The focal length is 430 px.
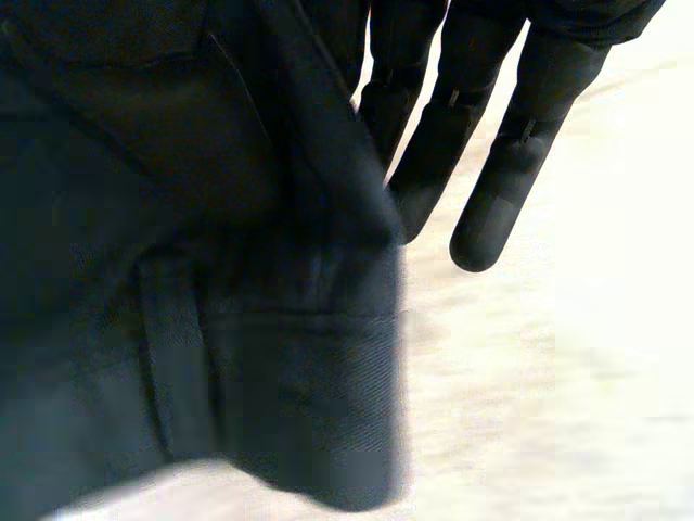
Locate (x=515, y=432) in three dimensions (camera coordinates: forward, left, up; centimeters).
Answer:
(32.2, -13.1, -13.3)

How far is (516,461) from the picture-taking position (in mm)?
325

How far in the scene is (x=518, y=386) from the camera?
0.32 m

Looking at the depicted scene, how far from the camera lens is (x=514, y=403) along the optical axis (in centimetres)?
31.9

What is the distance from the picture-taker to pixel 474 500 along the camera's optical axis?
0.33 metres

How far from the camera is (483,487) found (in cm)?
33.1

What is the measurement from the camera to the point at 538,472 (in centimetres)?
32.4

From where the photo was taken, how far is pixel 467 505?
1.099 feet

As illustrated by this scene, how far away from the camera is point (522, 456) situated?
324 mm

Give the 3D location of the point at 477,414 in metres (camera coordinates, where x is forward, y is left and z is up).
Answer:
(0.324, -0.102, -0.119)

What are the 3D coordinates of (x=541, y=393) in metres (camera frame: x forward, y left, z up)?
(0.315, -0.147, -0.101)

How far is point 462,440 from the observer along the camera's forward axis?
1.075 feet
